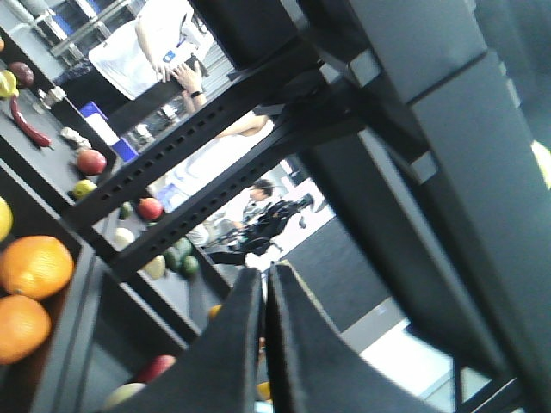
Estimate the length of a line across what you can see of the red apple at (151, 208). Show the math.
Physical span ≈ 8.7 cm
Edge pixels: (137, 208), (162, 208)
Span in pixels = 162 - 137 = 25 px
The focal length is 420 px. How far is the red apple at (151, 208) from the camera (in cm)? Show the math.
Distance from the camera = focal length · physical span / span in pixels = 420 · 8.7 / 25 = 146.2 cm
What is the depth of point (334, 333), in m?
0.086
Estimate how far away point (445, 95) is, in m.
0.460
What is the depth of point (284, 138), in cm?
83.8
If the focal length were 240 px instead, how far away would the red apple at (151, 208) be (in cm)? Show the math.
Distance from the camera = focal length · physical span / span in pixels = 240 · 8.7 / 25 = 83.5 cm
